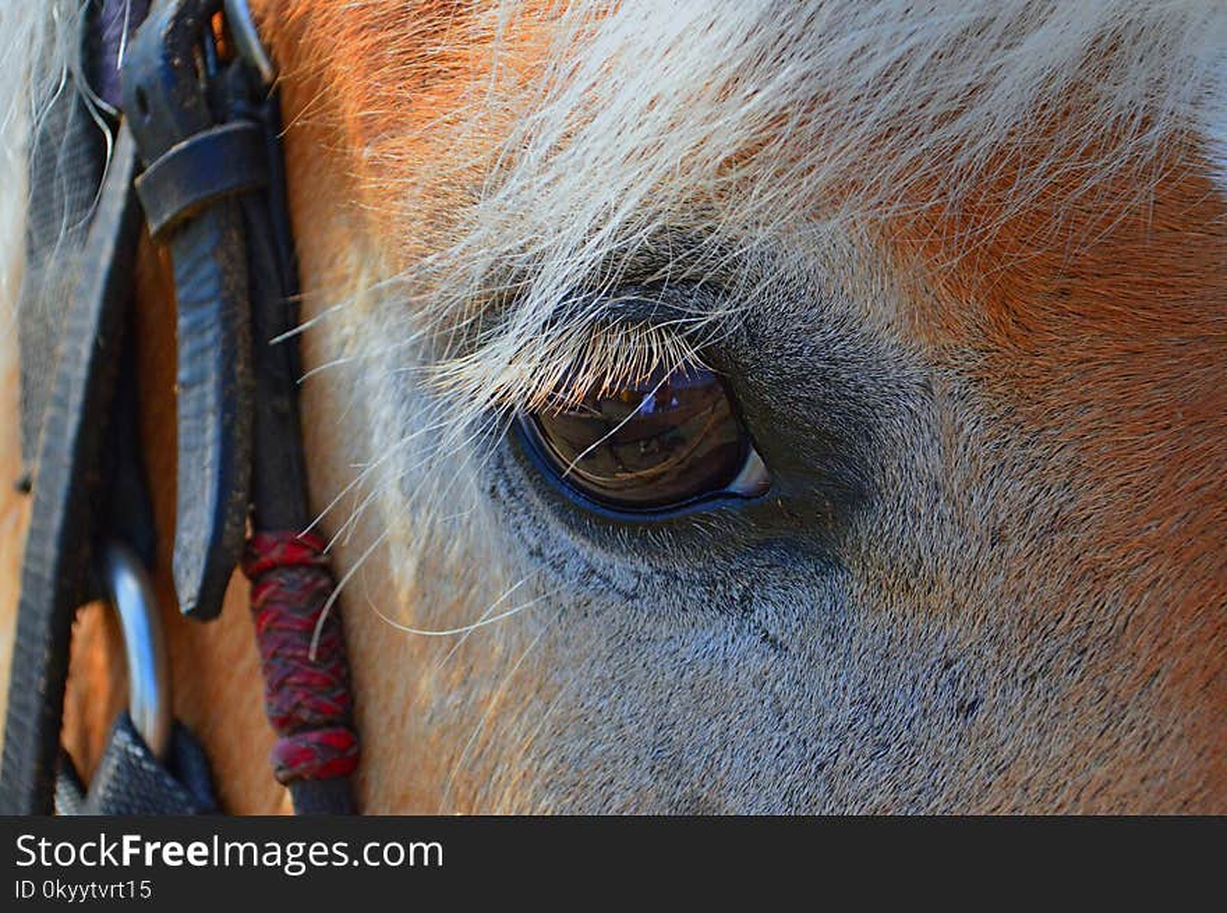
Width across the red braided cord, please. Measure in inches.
0.6

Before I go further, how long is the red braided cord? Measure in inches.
1.7

